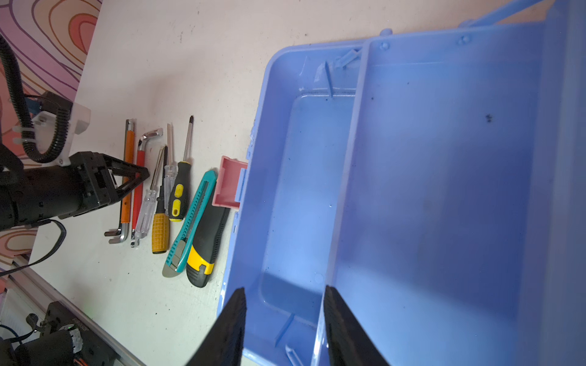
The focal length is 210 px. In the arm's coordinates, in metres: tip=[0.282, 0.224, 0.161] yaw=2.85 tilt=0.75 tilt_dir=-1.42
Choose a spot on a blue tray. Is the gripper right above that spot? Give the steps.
Blue tray: at (428, 190)
Going straight down, the gripper lands at: (328, 255)
Error right in the picture ≈ 0.082 m
Error up in the picture ≈ 0.053 m
Picture right, in the arm's axes = (cos(yaw), sin(yaw)) = (cos(2.85), sin(2.85)) = (-0.958, 0.287)
Picture up, in the arm's axes = (-sin(yaw), cos(yaw)) = (-0.287, -0.958)
Move = error right × picture right + error up × picture up = 0.082 × (-0.958, 0.287) + 0.053 × (-0.287, -0.958) = (-0.094, -0.027) m
Target = tip + move = (0.282, 0.224) + (-0.094, -0.027) = (0.188, 0.197) m
Distance to move = √((-0.094)² + (-0.027)²) = 0.098 m
Lined up (within 0.02 m)? 0.098 ≥ 0.02, so no
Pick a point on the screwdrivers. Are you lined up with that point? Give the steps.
Screwdrivers: at (177, 190)
Going straight down, the gripper lands at: (328, 255)
Error right in the picture ≈ -0.211 m
Error up in the picture ≈ 0.079 m
Picture right, in the arm's axes = (cos(yaw), sin(yaw)) = (cos(2.85), sin(2.85)) = (-0.958, 0.287)
Picture up, in the arm's axes = (-sin(yaw), cos(yaw)) = (-0.287, -0.958)
Move = error right × picture right + error up × picture up = -0.211 × (-0.958, 0.287) + 0.079 × (-0.287, -0.958) = (0.179, -0.136) m
Target = tip + move = (0.282, 0.224) + (0.179, -0.136) = (0.461, 0.088) m
Distance to move = √(0.179² + (-0.136)²) = 0.225 m
Lined up (within 0.02 m)? 0.225 ≥ 0.02, so no
